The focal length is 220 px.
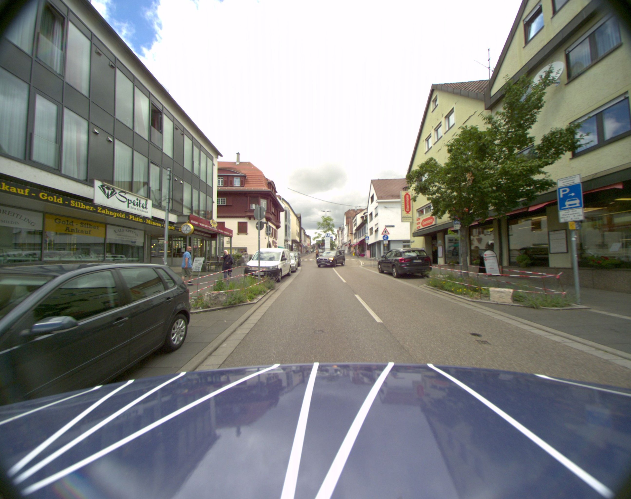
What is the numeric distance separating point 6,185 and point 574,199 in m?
16.3

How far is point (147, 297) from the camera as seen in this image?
325cm

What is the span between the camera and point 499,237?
439 inches

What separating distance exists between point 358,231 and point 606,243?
4742cm

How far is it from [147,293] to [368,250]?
4347cm

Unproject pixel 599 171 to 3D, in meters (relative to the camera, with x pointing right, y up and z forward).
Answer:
(9.07, 2.57, 7.11)

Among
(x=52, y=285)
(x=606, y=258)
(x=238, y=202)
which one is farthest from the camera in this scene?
(x=238, y=202)

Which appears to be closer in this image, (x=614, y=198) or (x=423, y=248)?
(x=614, y=198)

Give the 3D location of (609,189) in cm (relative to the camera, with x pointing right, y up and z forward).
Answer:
(794, 170, 601)

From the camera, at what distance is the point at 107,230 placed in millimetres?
10535

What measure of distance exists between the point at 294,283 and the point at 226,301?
5486mm

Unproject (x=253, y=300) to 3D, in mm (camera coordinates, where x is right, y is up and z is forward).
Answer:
(-2066, -1581, 7215)

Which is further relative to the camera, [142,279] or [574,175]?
[574,175]

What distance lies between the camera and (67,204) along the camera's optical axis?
7454 mm

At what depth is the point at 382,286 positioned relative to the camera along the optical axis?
10847 mm

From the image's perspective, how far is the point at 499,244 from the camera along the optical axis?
1118 centimetres

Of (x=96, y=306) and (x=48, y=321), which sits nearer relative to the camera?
(x=96, y=306)

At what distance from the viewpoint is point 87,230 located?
9592 mm

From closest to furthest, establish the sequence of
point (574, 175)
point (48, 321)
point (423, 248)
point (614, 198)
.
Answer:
1. point (48, 321)
2. point (614, 198)
3. point (574, 175)
4. point (423, 248)

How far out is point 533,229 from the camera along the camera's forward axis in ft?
44.9

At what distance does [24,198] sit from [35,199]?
230 mm

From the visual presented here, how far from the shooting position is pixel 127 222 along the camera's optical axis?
9943 mm

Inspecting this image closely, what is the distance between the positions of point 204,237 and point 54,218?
410 inches
